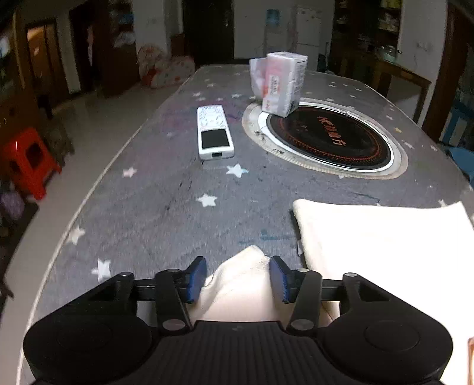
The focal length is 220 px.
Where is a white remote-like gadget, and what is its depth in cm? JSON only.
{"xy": [214, 139], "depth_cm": 28.8}
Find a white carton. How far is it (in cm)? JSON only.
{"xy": [285, 67], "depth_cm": 31.6}
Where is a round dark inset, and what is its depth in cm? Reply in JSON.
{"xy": [326, 135], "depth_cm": 34.6}
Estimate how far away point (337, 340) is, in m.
0.050
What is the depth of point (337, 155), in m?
0.302
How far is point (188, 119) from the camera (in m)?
0.373
